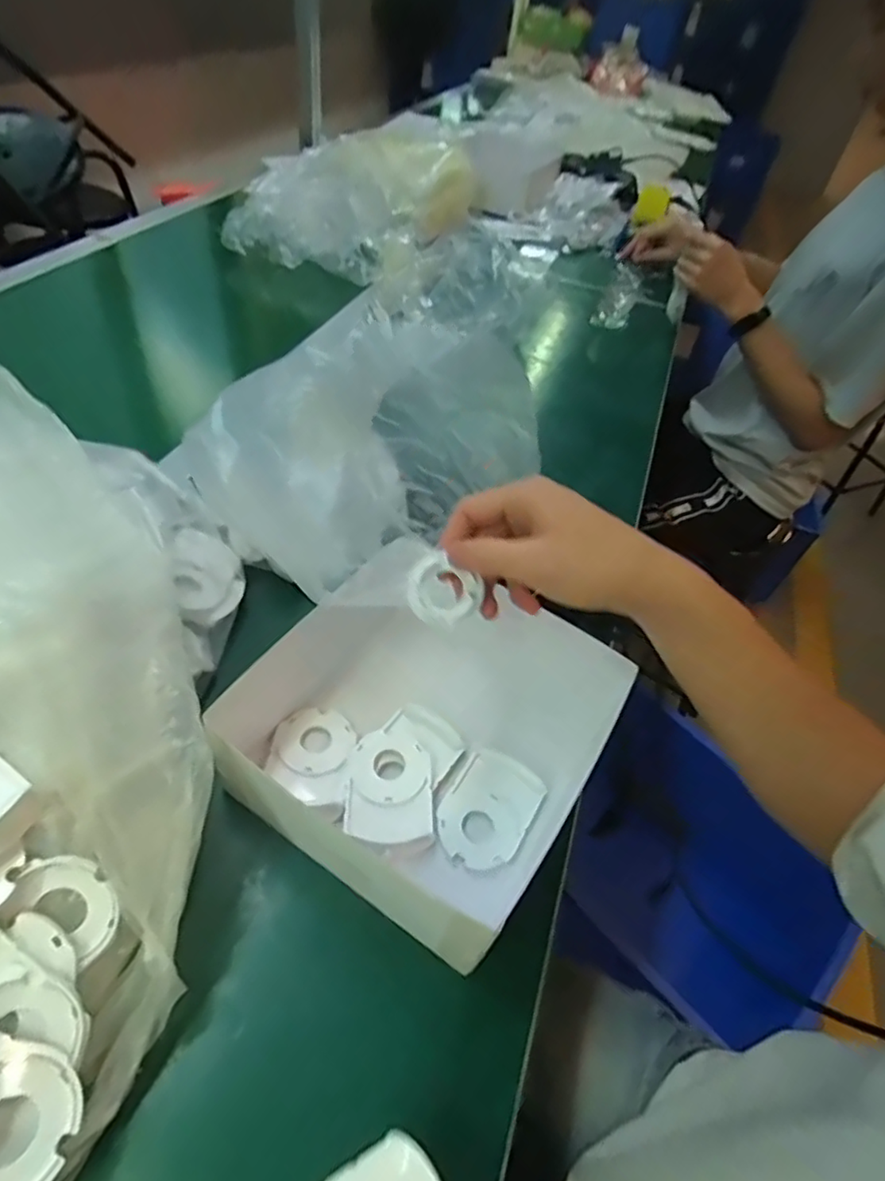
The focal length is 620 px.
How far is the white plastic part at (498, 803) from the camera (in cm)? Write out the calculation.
Edge pixels: (511, 758), (453, 860)
Actual size ≈ 8.1 cm
Size in the image = sqrt((511 - 453)^2 + (860 - 758)^2) = 117 px
Distance = focal length * actual size / size in the image = 620 * 8.1 / 117 = 42.9 cm
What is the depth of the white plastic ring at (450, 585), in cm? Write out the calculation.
Edge pixels: (415, 564), (477, 611)
Actual size ≈ 4.5 cm
Size in the image = sqrt((477 - 415)^2 + (611 - 564)^2) = 78 px
Distance = focal length * actual size / size in the image = 620 * 4.5 / 78 = 35.8 cm
